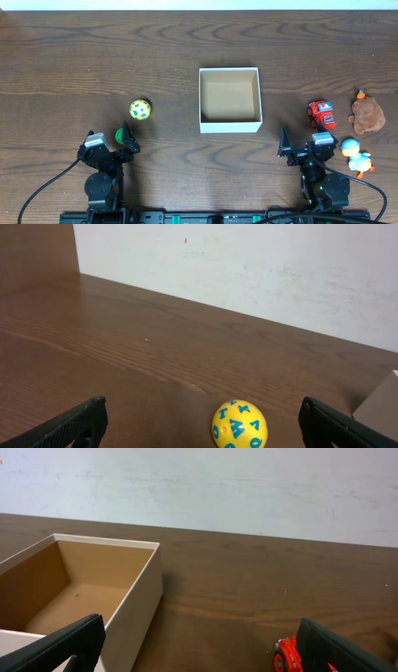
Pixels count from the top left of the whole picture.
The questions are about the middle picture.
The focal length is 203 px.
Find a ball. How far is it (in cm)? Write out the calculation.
Pixel: (239, 425)
Opposite edges: (212, 423), (265, 423)
Span in pixels = 265 − 212 = 53 px
True span ≈ 5.9 cm
Depth = focal length × true span ÷ span in pixels = 203 × 5.9 ÷ 53 = 22.6 cm
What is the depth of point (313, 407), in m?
0.09
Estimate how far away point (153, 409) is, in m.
0.28
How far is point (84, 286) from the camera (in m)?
0.58
